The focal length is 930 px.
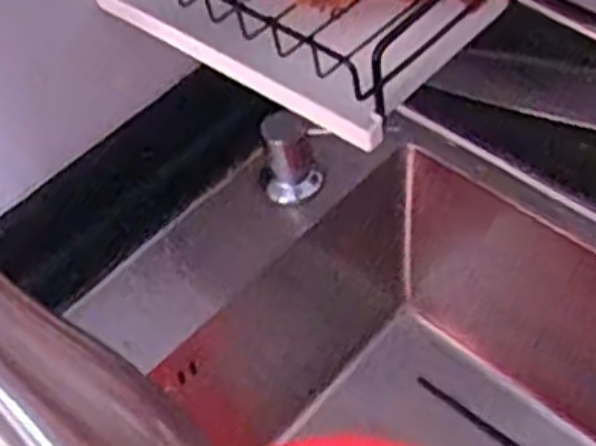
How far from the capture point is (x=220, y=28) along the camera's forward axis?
0.448m

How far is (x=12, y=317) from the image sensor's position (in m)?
0.213

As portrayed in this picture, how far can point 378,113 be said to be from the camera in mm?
414

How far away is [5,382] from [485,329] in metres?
0.551

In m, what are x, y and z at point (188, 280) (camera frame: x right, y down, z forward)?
(-0.070, 0.037, 0.595)

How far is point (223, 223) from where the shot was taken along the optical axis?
24.07 inches

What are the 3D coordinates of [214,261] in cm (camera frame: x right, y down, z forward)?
(-5.5, 2.5, 60.8)

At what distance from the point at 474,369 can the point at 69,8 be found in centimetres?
41.9

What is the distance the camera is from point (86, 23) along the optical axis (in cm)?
51.0

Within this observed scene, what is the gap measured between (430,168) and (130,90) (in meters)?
0.216

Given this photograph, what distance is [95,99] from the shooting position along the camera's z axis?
532 millimetres

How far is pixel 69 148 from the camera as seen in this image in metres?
0.543

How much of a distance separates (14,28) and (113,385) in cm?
32.8

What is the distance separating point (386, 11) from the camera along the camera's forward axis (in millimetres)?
457

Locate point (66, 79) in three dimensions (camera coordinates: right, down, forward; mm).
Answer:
(-132, -82, 525)

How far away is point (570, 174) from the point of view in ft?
1.937

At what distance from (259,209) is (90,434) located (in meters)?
0.397
